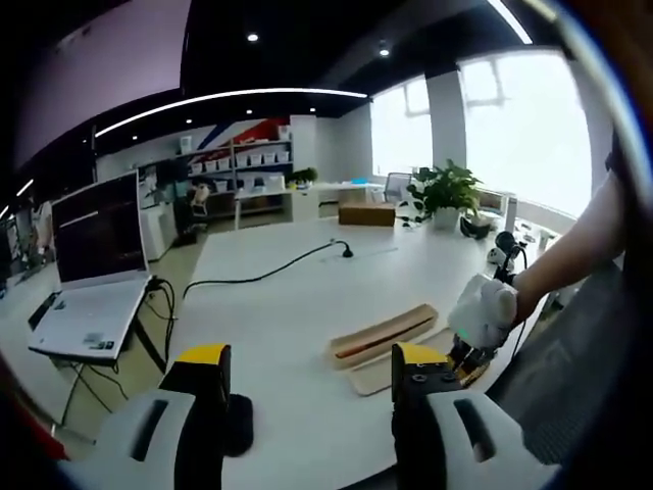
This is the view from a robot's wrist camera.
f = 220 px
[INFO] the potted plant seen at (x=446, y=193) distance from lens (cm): 97
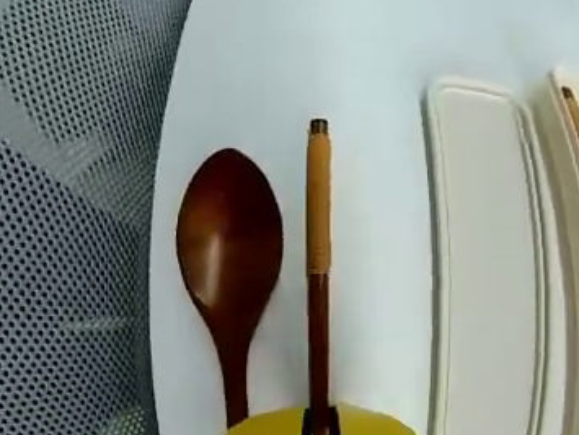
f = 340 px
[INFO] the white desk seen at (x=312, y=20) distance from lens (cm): 16
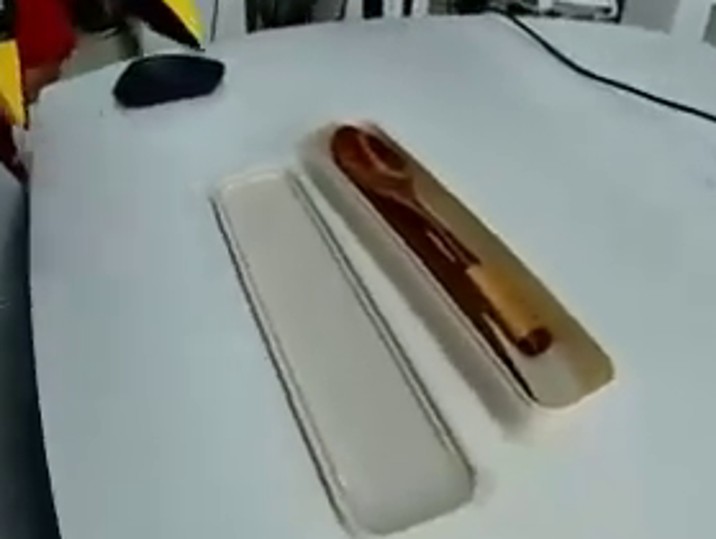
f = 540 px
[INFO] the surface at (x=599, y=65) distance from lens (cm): 60
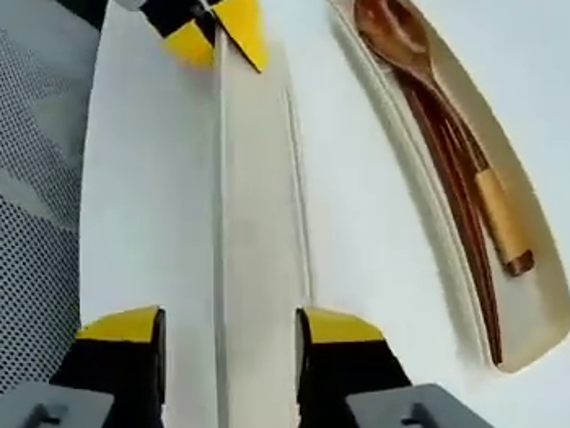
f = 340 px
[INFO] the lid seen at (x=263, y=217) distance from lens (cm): 13
